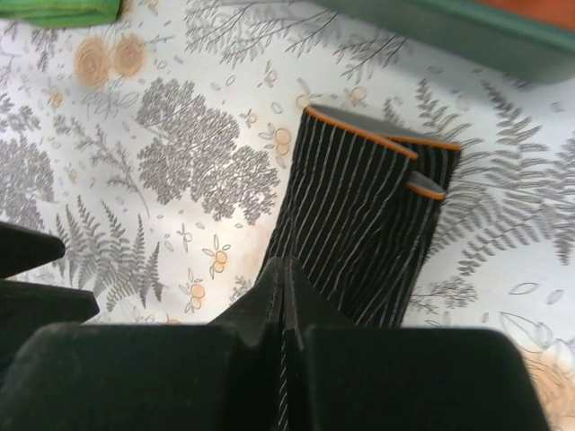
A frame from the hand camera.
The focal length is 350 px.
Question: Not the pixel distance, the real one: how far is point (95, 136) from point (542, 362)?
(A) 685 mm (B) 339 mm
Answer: (B) 339 mm

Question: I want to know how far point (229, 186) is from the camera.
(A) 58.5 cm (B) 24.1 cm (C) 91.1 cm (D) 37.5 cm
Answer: (B) 24.1 cm

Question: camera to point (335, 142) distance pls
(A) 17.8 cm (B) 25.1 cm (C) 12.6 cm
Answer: (A) 17.8 cm

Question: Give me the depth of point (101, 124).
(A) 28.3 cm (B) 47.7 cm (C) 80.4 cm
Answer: (A) 28.3 cm

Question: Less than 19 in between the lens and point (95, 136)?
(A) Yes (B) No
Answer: (A) Yes

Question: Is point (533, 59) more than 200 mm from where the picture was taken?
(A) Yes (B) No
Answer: (B) No

